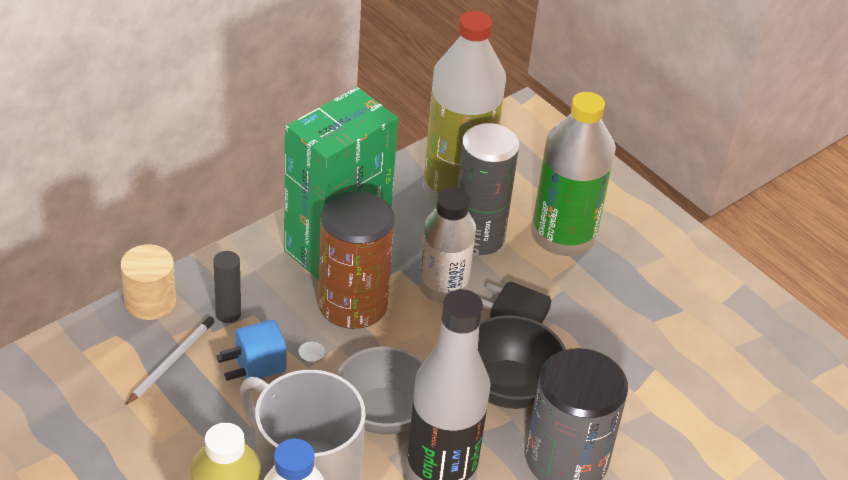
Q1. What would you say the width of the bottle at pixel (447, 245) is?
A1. About 5 cm.

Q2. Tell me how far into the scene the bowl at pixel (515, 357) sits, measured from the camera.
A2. About 142 cm.

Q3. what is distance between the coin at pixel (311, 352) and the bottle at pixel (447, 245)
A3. About 16 cm.

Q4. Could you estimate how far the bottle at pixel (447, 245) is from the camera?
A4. About 141 cm.

